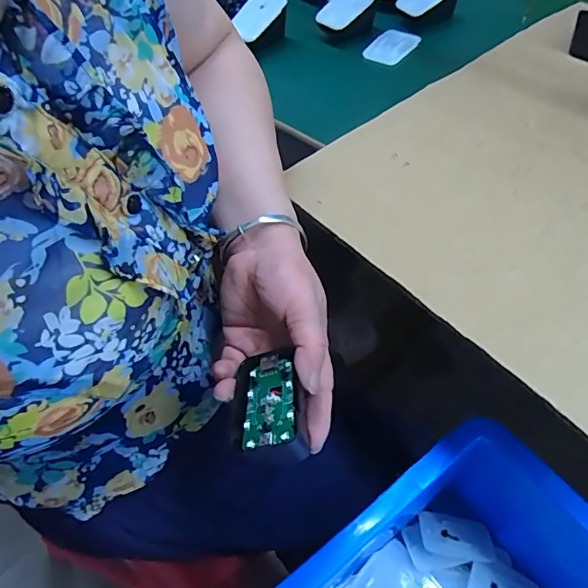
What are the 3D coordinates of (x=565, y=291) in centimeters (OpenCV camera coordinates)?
(18.7, -0.2, 33.9)

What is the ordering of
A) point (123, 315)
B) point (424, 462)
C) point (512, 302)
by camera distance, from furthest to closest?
point (424, 462)
point (512, 302)
point (123, 315)

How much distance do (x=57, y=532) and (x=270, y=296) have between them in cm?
29.0

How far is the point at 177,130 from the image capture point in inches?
11.22

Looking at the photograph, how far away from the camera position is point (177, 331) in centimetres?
35.2

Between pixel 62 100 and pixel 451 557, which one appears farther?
pixel 451 557

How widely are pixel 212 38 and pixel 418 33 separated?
30.4cm

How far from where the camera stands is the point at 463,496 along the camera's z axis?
0.491 meters

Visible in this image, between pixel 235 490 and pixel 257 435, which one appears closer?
pixel 257 435

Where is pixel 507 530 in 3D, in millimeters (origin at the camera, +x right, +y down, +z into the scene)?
(209, 231, 478)

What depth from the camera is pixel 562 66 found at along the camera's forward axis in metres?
0.519

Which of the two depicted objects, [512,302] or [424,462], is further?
[424,462]

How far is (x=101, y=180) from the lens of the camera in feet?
0.801

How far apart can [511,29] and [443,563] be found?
1.172 metres

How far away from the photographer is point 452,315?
328 millimetres

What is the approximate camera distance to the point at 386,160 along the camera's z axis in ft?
1.413

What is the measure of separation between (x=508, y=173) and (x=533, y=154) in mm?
39

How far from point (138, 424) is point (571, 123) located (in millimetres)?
464

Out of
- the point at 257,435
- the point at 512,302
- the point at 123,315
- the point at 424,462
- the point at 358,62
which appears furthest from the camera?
the point at 358,62

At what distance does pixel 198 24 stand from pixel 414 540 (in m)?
0.483

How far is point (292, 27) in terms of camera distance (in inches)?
22.40

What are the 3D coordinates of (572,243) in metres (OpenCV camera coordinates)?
(0.207, -0.037, 0.366)

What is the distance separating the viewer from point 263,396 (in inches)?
12.05
